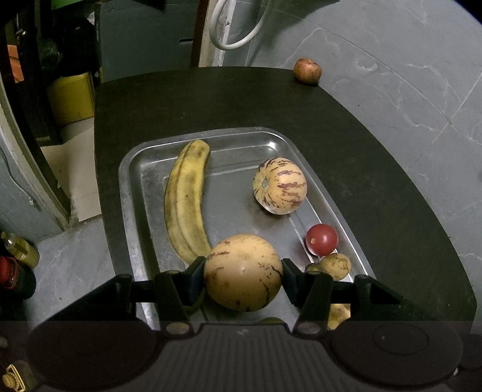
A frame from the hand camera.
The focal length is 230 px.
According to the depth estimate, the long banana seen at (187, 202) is 17.3 cm from the camera.
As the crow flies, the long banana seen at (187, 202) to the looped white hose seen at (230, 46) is 55.1 cm.
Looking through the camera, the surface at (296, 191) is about 19.2 cm away.
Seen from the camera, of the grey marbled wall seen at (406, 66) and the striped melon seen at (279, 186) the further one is the grey marbled wall.
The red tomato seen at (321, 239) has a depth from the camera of 19.0 cm.
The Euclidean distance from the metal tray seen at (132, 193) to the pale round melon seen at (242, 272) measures 13.0 cm.
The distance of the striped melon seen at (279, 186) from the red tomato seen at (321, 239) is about 6.1 cm.
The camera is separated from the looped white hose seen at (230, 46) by 50.2 cm.
